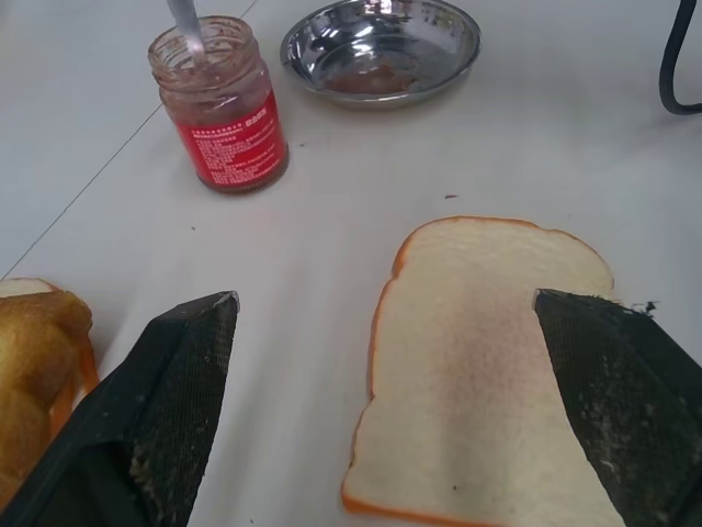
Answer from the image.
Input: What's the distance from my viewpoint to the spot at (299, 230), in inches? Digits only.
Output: 9.2
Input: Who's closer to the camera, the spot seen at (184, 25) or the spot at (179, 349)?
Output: spot at (179, 349)
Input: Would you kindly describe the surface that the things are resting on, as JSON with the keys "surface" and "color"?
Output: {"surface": "flat tabletop-like surface", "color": "white"}
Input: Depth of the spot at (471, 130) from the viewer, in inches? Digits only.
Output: 10.6
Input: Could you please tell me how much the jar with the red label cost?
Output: I'm afraid the photo can't tell me what the jar cost.
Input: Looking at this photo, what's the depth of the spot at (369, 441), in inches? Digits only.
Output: 6.1
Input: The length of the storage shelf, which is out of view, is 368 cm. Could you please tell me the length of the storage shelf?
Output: The storage shelf is 368 cm long.
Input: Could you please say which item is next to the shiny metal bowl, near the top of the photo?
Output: A glass jar with a red label is next to the metal bowl.
